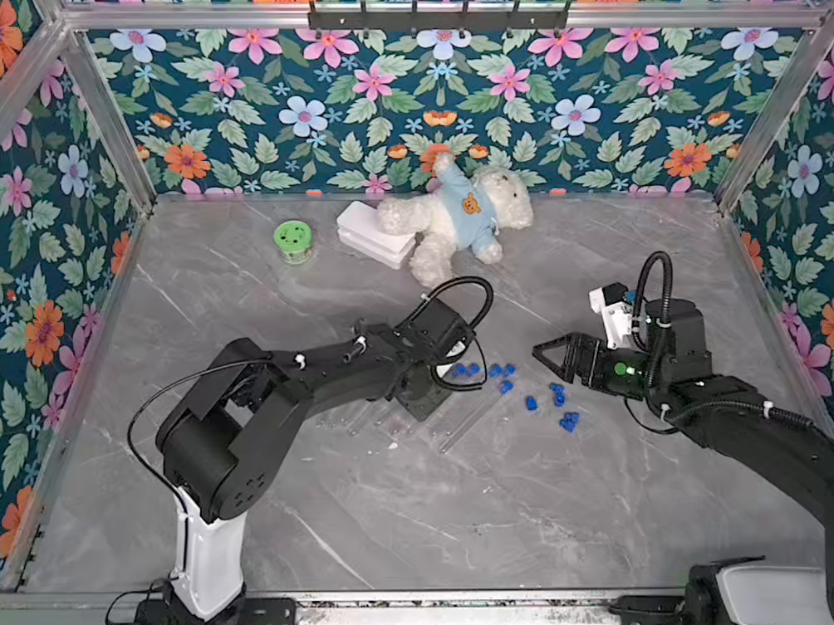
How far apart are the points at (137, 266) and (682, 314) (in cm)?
92.0
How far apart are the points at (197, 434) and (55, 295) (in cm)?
60.7
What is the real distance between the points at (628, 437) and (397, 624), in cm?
42.2
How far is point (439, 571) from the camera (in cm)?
80.6
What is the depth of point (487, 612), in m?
0.770
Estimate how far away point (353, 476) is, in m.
0.882
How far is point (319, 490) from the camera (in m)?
0.869
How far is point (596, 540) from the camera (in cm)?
82.6
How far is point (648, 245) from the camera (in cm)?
115.7
